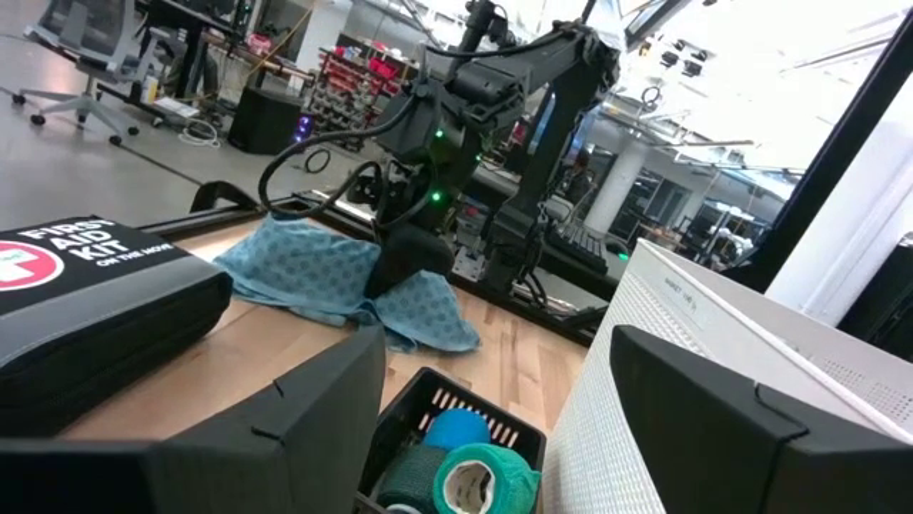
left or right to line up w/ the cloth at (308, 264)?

Left

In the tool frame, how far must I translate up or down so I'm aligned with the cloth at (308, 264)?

Down 111 mm

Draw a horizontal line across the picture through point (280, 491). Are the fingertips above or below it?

Above

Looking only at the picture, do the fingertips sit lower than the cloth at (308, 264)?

Yes

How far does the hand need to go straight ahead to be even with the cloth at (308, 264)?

352 mm

